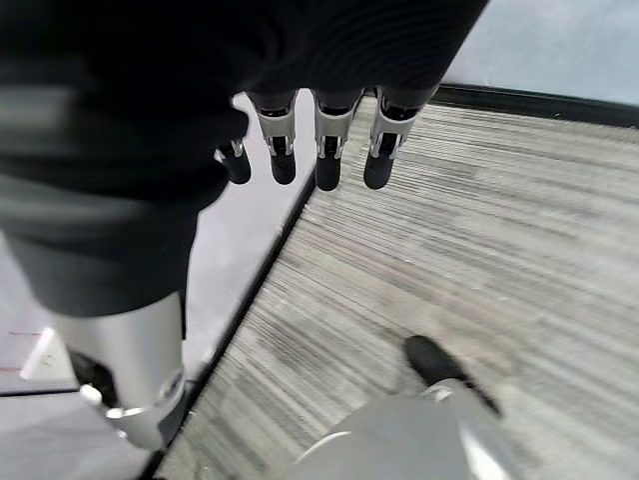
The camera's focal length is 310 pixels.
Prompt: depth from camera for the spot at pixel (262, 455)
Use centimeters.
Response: about 64.4 centimeters

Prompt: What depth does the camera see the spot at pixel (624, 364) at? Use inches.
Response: about 17.5 inches

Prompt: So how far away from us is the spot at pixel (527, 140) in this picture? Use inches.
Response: about 23.5 inches

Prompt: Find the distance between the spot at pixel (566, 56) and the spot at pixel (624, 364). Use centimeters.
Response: about 49.6 centimeters

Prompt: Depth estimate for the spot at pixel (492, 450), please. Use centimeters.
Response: about 25.9 centimeters

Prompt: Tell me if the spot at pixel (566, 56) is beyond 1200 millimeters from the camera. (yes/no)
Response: no

